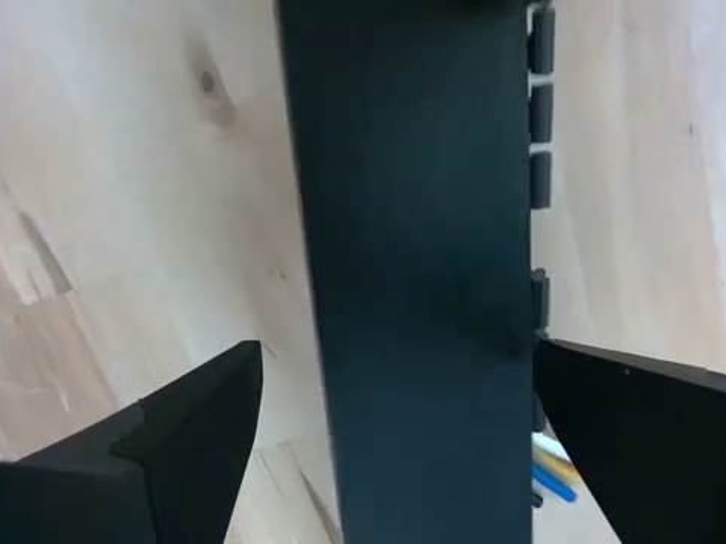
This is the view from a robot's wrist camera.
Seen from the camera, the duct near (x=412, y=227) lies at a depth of 4.1 inches.
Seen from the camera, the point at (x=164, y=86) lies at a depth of 5.6 inches.
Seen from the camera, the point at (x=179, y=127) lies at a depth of 5.7 inches.
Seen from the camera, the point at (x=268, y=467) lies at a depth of 7.0 inches.
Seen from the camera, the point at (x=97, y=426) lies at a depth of 2.6 inches.
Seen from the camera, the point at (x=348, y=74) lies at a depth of 3.8 inches.
